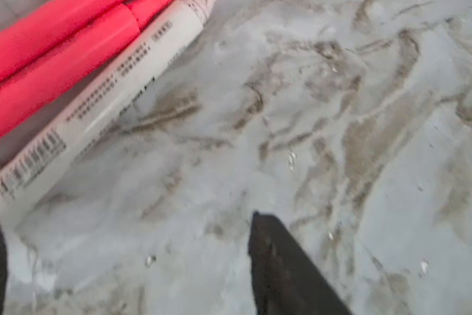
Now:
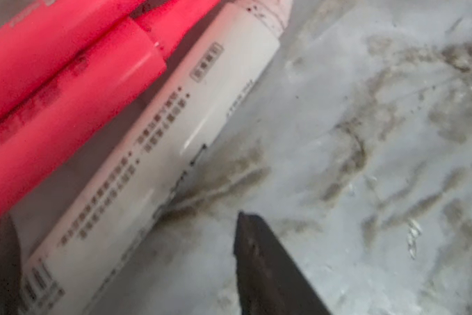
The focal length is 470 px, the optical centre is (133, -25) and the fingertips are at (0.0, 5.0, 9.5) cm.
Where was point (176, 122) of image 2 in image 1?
[140, 62]
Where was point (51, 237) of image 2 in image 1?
[60, 116]
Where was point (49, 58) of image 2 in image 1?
[72, 19]
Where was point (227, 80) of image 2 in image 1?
[173, 43]
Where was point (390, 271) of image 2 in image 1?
[277, 178]
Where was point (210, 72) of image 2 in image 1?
[163, 37]
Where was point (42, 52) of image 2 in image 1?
[68, 17]
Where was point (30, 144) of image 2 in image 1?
[56, 66]
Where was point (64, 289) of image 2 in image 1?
[67, 145]
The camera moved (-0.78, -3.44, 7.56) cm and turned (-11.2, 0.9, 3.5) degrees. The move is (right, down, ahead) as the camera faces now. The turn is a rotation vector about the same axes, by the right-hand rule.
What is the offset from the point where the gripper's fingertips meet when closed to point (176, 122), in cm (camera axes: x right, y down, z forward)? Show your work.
In image 1: (140, 62)
Lens distortion: small
Without the rotation = (140, 62) rotated by (11.2, -0.9, -3.5) degrees = (135, -31)
Parallax in y = -31 - 122 = -153 px
Pixels from centre = -31 - (-25) = -6 px
Depth = (focal length · move down - pixels from centre · move ahead) / parallax = (470 · (-3.44) - (-6) · 7.56) / (-153) = (-1616.8 - (-45.36)) / (-153) = -1571.44 / (-153) = 10.3 cm
Right of the camera ≈ 0.9 cm
Down from the camera ≈ 3.0 cm
From the fingertips = (right, down, depth) - fingertips = (0.9, 3.0, 10.3) - (0.0, 5.0, 9.5) = (0.9, -2.0, 0.8) cm
Between the fingers? no
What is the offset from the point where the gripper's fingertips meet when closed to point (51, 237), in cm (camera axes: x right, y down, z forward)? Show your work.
In image 1: (60, 116)
Lens distortion: small
Without the rotation = (60, 116) rotated by (11.2, -0.9, -3.5) degrees = (61, 25)
Parallax in y = 25 - 237 = -212 px
Pixels from centre = 25 - (-25) = 50 px
Depth = (focal length · move down - pixels from centre · move ahead) / parallax = (470 · (-3.44) - 50 · 7.56) / (-212) = (-1616.8 - 378) / (-212) = -1994.8 / (-212) = 9.4 cm
Right of the camera ≈ -1.6 cm
Down from the camera ≈ 4.9 cm
From the fingertips = (right, down, depth) - fingertips = (-1.6, 4.9, 9.4) - (0.0, 5.0, 9.5) = (-1.6, -0.1, -0.1) cm
Between the fingers? yes
